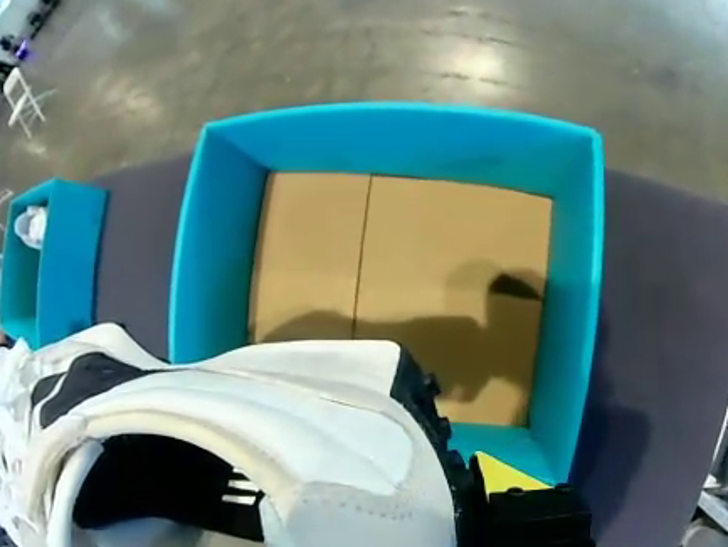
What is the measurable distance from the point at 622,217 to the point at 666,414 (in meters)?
0.26

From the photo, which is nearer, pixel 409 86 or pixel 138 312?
pixel 138 312

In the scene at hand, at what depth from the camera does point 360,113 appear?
0.28 meters

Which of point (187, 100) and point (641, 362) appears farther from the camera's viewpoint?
point (187, 100)

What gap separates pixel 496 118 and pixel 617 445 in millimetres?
396

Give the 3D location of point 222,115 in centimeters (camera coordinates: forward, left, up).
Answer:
(148.9, 70.4, 76.2)

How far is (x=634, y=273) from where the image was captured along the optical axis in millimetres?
328

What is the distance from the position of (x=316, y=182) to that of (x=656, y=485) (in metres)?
0.60

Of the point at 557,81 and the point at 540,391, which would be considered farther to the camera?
the point at 557,81

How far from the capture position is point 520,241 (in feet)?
1.19

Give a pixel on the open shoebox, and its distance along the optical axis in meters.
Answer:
[200, 248], 0.344 meters

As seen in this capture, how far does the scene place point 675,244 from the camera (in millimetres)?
315

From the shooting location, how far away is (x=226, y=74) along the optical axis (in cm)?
152.7

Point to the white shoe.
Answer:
(251,485)

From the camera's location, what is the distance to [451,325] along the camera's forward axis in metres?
0.37

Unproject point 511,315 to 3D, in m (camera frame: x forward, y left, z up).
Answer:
(0.358, -0.160, -0.044)

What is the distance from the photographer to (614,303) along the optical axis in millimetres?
333

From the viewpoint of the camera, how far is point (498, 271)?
36.6 centimetres

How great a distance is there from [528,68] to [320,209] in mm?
1263
